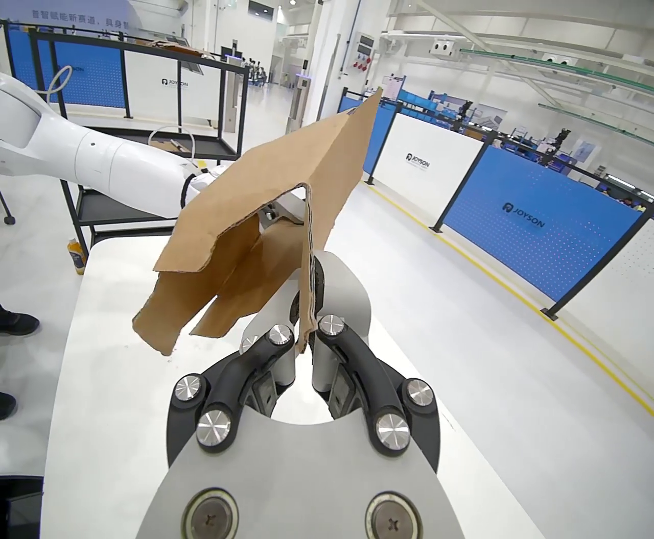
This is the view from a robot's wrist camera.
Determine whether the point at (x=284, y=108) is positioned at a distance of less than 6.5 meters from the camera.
Yep
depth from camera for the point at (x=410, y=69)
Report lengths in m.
4.810 meters
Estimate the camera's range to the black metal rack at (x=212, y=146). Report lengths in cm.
130.2 centimeters
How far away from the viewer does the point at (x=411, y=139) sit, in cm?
302.6 centimeters
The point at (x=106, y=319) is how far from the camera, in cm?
43.6 centimeters
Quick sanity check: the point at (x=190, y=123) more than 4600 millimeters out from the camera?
Nope
